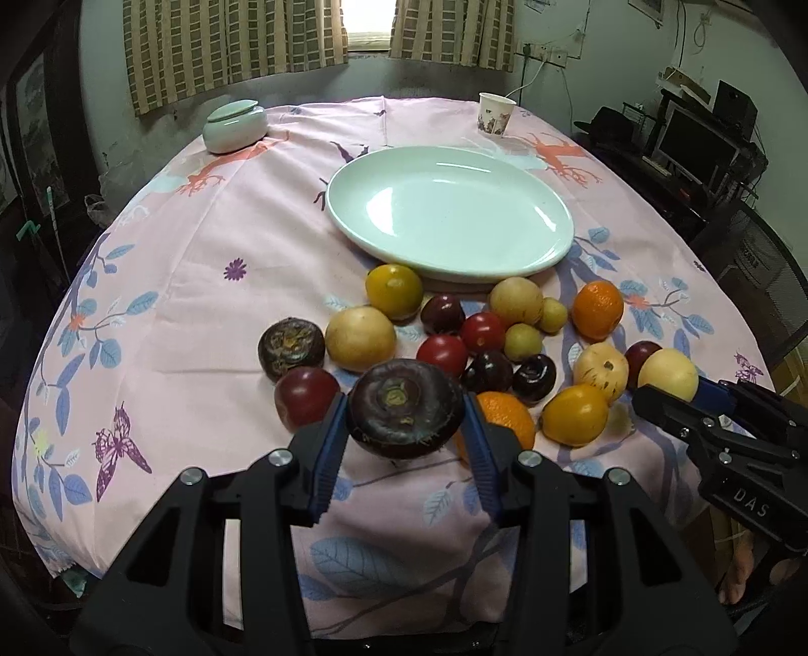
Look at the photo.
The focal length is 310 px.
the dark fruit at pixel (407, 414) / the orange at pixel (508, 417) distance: 6.6 centimetres
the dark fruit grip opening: 4.2 centimetres
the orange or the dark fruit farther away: The orange
